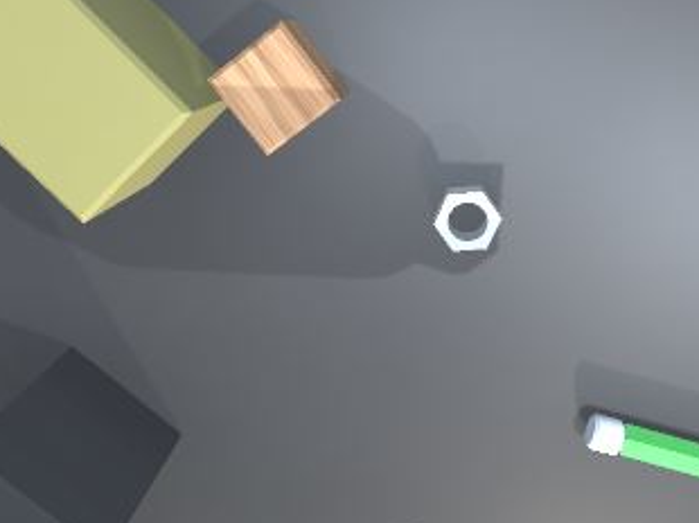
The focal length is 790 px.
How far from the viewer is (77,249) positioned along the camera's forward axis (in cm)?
23.8

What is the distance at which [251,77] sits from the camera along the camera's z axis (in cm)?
19.3

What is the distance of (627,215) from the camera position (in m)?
0.216

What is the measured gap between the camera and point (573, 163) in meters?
0.213

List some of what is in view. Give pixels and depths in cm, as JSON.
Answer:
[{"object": "cube", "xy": [278, 84], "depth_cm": 19.3}, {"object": "block", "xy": [73, 73], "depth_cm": 17.4}, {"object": "nut", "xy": [467, 237], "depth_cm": 21.8}]

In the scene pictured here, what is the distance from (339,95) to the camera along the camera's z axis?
7.64 inches

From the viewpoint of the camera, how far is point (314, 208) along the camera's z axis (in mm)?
226

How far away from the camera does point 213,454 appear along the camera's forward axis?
0.836 feet

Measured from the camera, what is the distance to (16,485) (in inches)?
7.75
